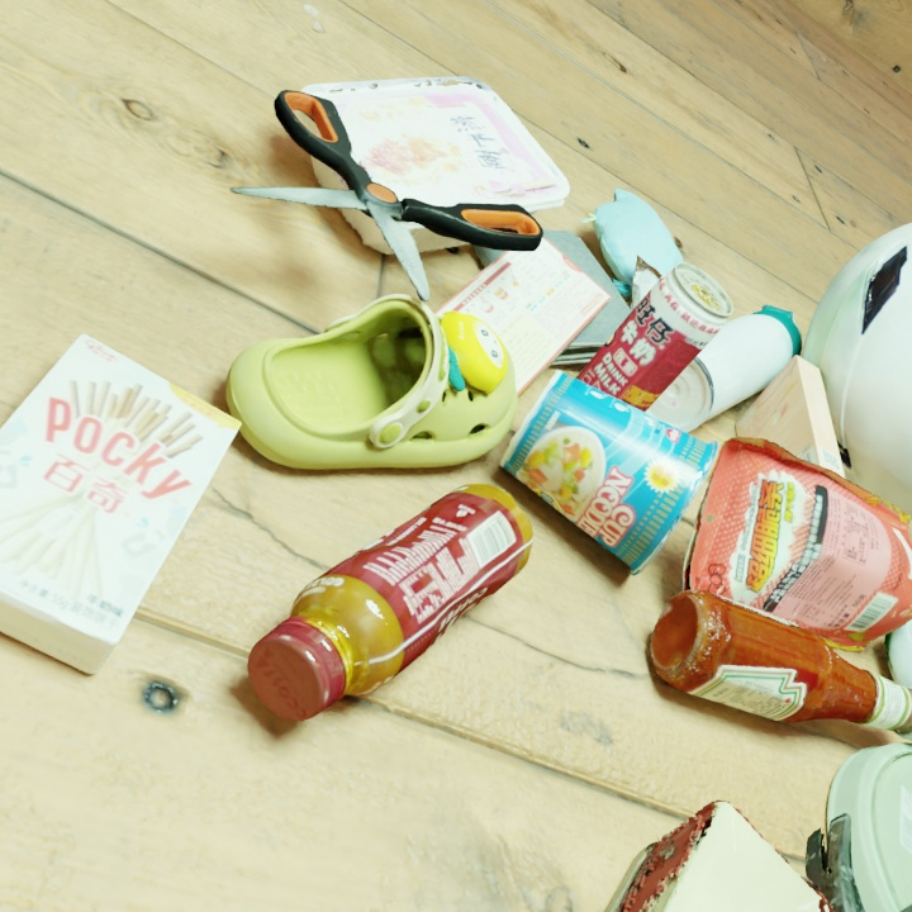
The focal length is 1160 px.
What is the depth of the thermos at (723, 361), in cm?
95.5
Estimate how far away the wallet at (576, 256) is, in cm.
89.0
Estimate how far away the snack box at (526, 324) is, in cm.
79.3
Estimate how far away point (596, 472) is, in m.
0.669
